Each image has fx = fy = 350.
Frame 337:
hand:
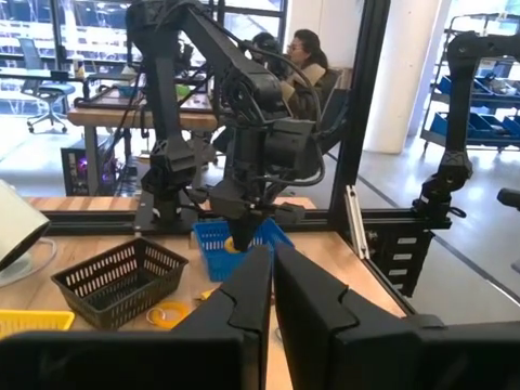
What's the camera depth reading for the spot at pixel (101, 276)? About 20.2 in from the camera.
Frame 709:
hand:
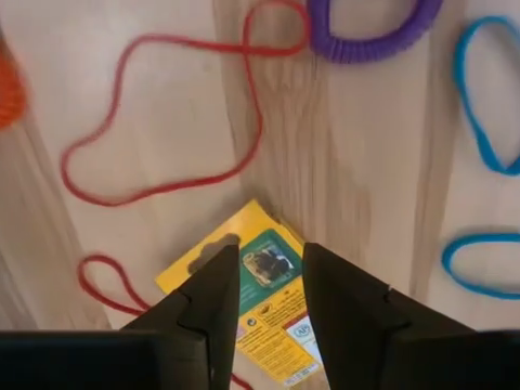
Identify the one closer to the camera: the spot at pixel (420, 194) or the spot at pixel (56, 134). The spot at pixel (56, 134) is nearer.
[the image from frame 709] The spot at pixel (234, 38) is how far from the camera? Somewhere near 5.8 in.
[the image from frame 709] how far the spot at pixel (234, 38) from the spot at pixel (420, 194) Around 4.7 in.
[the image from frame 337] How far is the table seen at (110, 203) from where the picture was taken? Approximately 30.8 in.
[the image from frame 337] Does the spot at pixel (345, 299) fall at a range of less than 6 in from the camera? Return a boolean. True
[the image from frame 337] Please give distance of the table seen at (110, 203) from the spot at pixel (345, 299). I get 31.3 in.
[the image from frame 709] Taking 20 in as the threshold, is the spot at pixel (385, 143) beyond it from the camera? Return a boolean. False
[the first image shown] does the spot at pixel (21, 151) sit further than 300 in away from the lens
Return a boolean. False
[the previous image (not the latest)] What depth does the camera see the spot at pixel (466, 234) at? Close to 108.2 in.
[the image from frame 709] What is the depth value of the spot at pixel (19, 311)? Approximately 7.6 in.
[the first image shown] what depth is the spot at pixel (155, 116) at About 24.5 in.
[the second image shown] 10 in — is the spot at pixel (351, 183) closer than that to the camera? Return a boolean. True
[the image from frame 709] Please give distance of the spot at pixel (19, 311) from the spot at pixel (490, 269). About 10.8 in.
